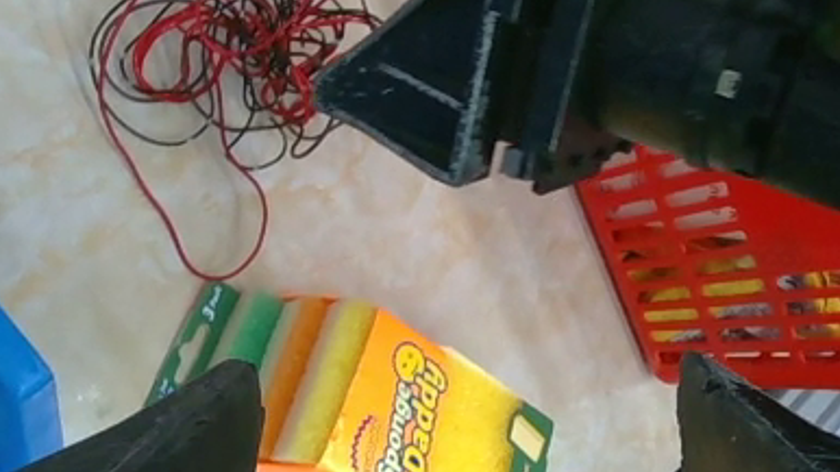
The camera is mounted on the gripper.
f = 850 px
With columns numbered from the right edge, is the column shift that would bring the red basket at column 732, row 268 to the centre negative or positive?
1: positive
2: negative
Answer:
1: positive
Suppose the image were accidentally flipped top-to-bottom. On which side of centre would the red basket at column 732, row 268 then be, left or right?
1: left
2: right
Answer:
2: right
